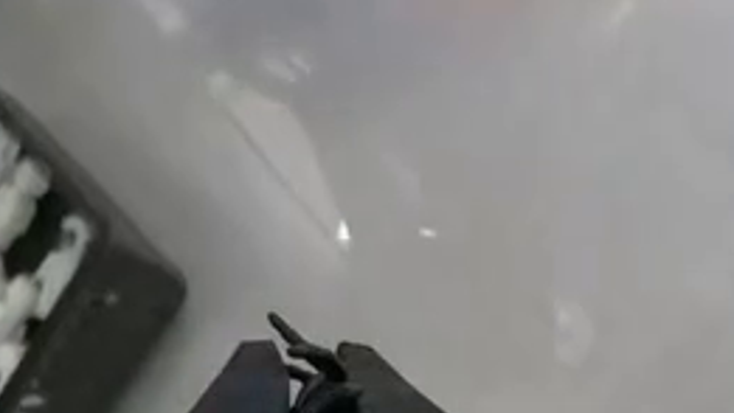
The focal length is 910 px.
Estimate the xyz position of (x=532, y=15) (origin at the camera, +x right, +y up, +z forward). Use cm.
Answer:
(4.1, 4.8, 24.4)

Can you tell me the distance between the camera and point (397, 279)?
0.788 feet

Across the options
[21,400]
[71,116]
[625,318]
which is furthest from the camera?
[71,116]

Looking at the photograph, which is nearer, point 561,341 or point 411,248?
point 561,341

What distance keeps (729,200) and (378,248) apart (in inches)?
3.33

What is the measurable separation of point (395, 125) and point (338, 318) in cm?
5.5

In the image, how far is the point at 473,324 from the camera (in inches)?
8.87

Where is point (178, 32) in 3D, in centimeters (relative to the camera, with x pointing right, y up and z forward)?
(-6.6, 6.1, 31.8)

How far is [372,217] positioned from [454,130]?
0.031 metres

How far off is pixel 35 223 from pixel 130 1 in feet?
0.296

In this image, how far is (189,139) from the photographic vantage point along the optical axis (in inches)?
11.73

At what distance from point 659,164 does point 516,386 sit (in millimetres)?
59

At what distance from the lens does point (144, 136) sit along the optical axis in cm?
31.1

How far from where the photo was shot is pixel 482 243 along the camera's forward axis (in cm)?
23.1

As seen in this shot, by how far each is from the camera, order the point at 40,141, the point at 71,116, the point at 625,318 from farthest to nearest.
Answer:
the point at 71,116, the point at 40,141, the point at 625,318

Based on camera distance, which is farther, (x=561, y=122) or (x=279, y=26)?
(x=279, y=26)

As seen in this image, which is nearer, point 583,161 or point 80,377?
point 583,161

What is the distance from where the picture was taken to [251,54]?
294 millimetres

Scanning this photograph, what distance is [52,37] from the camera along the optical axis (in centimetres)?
35.9

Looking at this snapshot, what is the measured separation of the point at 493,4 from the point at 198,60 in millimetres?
106

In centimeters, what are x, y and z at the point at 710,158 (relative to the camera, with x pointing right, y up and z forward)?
(7.2, 1.0, 20.9)

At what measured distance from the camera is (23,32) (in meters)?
0.372

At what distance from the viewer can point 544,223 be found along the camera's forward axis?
0.735 feet
